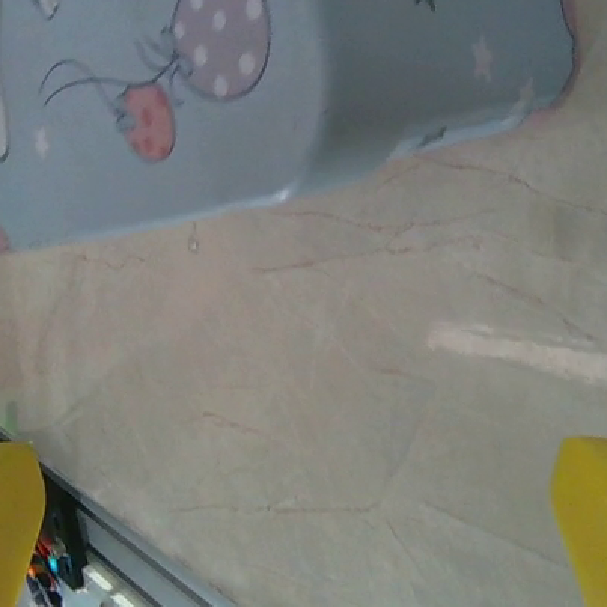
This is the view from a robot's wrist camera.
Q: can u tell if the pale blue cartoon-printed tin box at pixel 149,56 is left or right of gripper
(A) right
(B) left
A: (B)
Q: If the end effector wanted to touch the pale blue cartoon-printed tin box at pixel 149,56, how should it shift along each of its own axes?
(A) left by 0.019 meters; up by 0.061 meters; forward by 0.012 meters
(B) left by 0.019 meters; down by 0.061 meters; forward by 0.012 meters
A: (A)
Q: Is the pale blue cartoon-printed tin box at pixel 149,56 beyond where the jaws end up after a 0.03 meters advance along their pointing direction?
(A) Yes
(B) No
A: (B)
